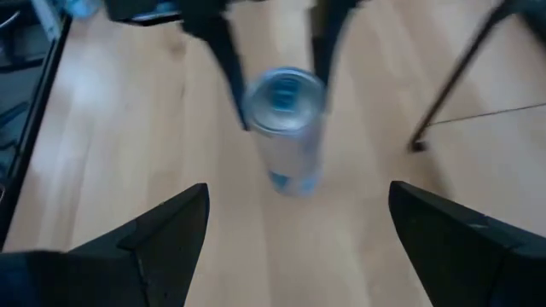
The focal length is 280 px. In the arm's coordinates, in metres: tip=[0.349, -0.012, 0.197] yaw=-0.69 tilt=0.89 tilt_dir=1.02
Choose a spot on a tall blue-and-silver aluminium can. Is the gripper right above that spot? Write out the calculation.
Tall blue-and-silver aluminium can: pixel (285, 97)
Where the gripper would land: (313, 268)
Offset right in the picture ~ -0.008 m
Offset up in the picture ~ 0.082 m
Picture right, in the arm's axes = (cos(yaw), sin(yaw)) = (cos(-0.69), sin(-0.69)) = (0.771, -0.637)
Picture up, in the arm's axes = (-sin(yaw), cos(yaw)) = (0.637, 0.771)
Move = offset right * picture right + offset up * picture up = -0.008 * (0.771, -0.637) + 0.082 * (0.637, 0.771) = (0.046, 0.068) m
New position = tip + move = (0.349, -0.012) + (0.046, 0.068) = (0.395, 0.056) m
Length of the move = sqrt(0.046**2 + 0.068**2) = 0.082 m
Lined up (within 0.02 m)? 0.082 >= 0.02, so no
